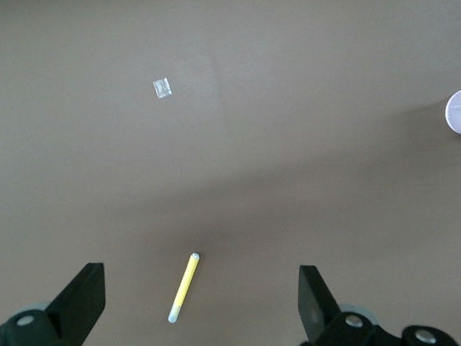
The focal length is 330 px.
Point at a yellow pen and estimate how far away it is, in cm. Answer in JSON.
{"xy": [184, 286], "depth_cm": 58.2}
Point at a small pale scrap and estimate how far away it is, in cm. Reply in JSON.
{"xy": [162, 88], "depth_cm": 55.8}
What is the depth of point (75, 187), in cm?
56.9
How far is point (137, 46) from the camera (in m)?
0.551
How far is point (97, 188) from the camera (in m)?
0.570
